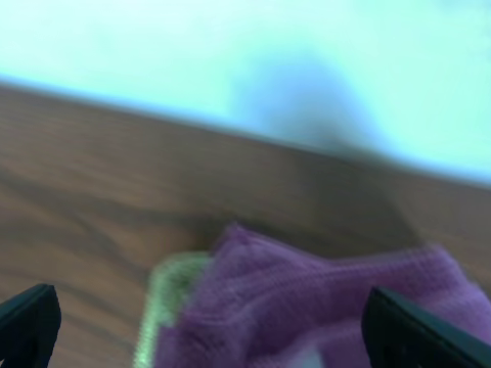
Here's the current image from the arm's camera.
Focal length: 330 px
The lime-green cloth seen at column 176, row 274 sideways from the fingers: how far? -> Left 1.6 centimetres
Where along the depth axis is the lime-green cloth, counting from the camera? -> 18.7 centimetres
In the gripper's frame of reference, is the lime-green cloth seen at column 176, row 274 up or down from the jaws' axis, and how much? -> Down 5.6 centimetres
